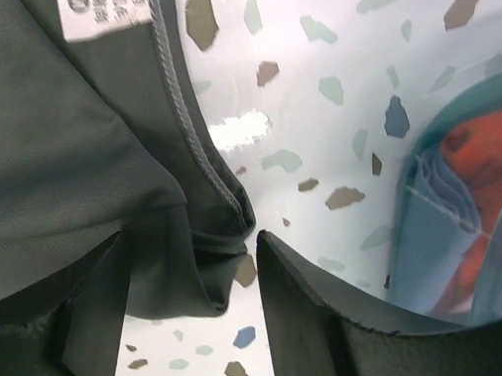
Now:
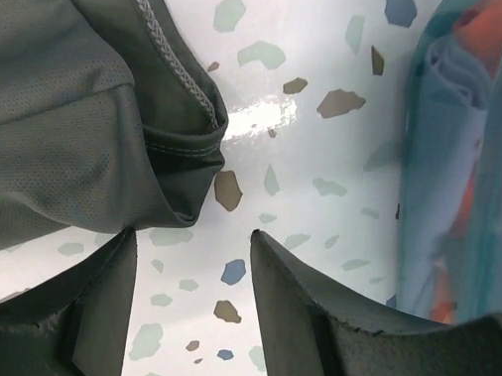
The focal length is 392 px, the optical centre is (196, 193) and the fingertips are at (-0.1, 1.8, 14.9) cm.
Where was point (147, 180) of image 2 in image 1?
[193, 280]
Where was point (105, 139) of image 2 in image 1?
[156, 246]
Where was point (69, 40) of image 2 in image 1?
[124, 159]
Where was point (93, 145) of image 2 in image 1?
[144, 250]
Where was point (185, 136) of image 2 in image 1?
[219, 236]
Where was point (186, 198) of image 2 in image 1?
[219, 289]
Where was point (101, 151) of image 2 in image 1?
[151, 255]
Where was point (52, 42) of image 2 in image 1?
[108, 160]
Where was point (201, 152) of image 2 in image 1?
[231, 247]
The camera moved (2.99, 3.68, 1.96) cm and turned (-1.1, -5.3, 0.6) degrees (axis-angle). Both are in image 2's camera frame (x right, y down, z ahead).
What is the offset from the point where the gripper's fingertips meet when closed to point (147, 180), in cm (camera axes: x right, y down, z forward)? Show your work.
Match in image 1: (193, 280)
Lens distortion: small
Without the rotation = (193, 280) rotated by (1.1, 5.3, -0.6) degrees = (230, 272)
Disparity in y = 272 - 180 = 92 px
Pixels from centre = 272 - 193 = 79 px
Depth = (focal length * move down - pixels from centre * move ahead) / disparity = (392 * 3.68 - 79 * 1.96) / 92 = (1442.56 - 154.84) / 92 = 1287.72 / 92 = 14.0 cm
Right of the camera = (x - centre x) * depth / focal length = (147 - 196) * 14.0 / 392 = -1.8 cm
Down from the camera = (y - centre y) * depth / focal length = (180 - 193) * 14.0 / 392 = -0.5 cm
Offset = (right, down, depth) - fingertips = (-1.8, -0.5, 14.0) - (-0.1, 1.8, 14.9) = (-1.7, -2.3, -0.9) cm
Would closing now pinch that exact spot? no
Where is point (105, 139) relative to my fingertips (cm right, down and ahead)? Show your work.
Match in image 1: (156, 246)
Lens distortion: small
Without the rotation = (156, 246) rotated by (1.1, 5.3, -0.6) degrees = (193, 238)
Disparity in y = 238 - 139 = 99 px
Pixels from centre = 238 - 193 = 45 px
Depth = (focal length * move down - pixels from centre * move ahead) / disparity = (392 * 3.68 - 45 * 1.96) / 99 = (1442.56 - 88.2) / 99 = 1354.36 / 99 = 13.7 cm
Right of the camera = (x - centre x) * depth / focal length = (105 - 196) * 13.7 / 392 = -3.2 cm
Down from the camera = (y - centre y) * depth / focal length = (139 - 193) * 13.7 / 392 = -1.9 cm
Offset = (right, down, depth) - fingertips = (-3.2, -1.9, 13.7) - (-0.1, 1.8, 14.9) = (-3.1, -3.7, -1.2) cm
Would closing now pinch that exact spot? no
